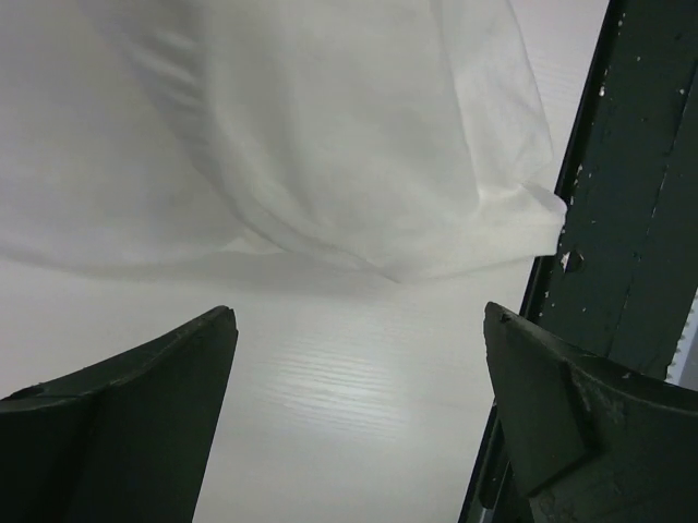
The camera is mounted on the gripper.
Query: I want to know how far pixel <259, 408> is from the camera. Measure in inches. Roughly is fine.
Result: 12
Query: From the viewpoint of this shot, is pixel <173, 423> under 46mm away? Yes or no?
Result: No.
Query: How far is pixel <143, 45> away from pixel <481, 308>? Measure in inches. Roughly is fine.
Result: 11
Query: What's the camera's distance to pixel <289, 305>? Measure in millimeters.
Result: 302
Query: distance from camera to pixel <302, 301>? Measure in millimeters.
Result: 302
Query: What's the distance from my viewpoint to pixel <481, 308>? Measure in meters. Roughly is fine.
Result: 0.32
